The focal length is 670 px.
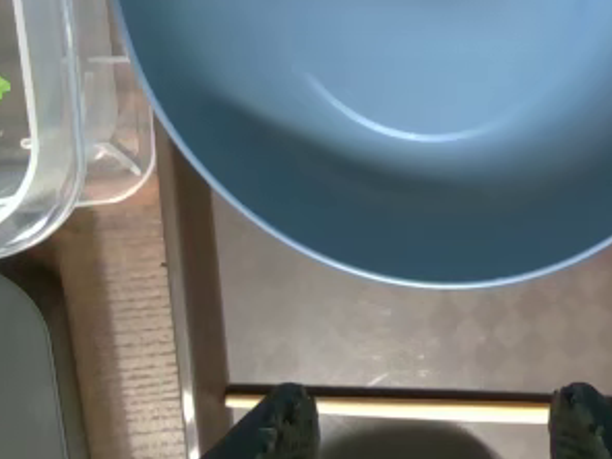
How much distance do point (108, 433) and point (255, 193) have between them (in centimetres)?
11.3

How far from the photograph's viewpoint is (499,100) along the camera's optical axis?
243mm

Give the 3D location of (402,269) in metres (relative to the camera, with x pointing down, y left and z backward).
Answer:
(0.012, -0.030, -0.207)

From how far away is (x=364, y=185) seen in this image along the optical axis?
23.4cm

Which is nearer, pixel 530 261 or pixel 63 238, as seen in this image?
pixel 530 261

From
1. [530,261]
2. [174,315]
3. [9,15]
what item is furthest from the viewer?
[174,315]

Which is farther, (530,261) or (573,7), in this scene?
(573,7)

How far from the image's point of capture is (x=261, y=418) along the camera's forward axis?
8.4cm

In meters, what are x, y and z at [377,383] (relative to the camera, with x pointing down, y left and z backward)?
(0.059, -0.028, -0.264)

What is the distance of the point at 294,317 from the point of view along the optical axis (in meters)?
0.256

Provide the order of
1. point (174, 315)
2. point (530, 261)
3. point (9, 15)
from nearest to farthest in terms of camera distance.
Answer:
point (530, 261), point (9, 15), point (174, 315)

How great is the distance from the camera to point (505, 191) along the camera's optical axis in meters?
0.236

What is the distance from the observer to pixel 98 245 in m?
0.248

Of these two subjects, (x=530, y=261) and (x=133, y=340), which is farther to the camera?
(x=133, y=340)

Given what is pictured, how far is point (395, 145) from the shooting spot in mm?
243

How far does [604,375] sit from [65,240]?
214mm

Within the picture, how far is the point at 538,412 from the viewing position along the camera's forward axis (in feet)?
0.880

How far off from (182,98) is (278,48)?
4.6cm

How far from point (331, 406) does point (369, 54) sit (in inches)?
5.21

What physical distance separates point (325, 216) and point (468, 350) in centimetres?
9.1

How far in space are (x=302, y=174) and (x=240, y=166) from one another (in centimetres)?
2.5

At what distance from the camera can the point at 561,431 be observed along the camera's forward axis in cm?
8.9

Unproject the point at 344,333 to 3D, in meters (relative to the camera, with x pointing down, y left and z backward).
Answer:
(0.039, -0.015, -0.259)
